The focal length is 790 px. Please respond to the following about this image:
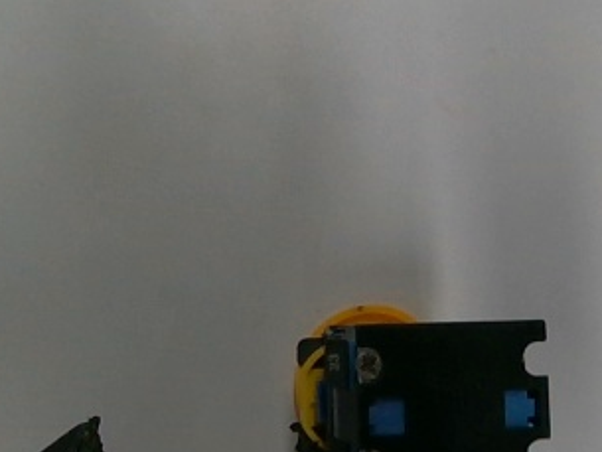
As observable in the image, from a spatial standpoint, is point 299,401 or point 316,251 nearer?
point 299,401

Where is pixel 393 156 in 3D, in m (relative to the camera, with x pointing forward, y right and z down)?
(0.205, 0.024, -0.018)

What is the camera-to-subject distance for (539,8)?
0.217 metres

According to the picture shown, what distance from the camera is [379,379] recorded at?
119 mm

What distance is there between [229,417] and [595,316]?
99 mm

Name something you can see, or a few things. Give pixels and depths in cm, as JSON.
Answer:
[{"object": "yellow button", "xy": [449, 411], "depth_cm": 12.0}]

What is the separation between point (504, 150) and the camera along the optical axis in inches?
8.21

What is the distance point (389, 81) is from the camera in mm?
208

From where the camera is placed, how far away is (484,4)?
215 millimetres

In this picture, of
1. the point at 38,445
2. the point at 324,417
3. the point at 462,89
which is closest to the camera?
the point at 324,417

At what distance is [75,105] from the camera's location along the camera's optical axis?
199 millimetres

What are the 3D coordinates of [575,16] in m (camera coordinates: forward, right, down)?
(0.218, 0.076, -0.058)

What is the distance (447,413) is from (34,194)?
0.392 ft

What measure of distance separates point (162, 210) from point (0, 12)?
6.2 centimetres

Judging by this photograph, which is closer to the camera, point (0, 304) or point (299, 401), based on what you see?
point (299, 401)

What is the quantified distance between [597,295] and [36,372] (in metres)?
0.143

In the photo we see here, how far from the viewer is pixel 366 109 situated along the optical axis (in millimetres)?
206

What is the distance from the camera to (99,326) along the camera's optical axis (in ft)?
0.622
